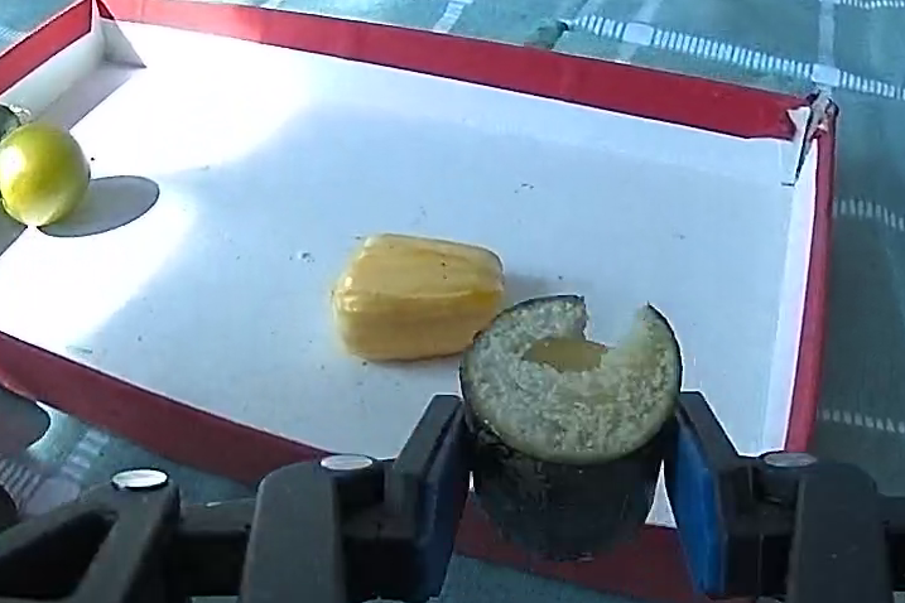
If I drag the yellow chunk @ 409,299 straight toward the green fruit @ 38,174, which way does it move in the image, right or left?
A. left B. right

A

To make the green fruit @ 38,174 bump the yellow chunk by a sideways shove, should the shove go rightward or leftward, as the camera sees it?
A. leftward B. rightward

B

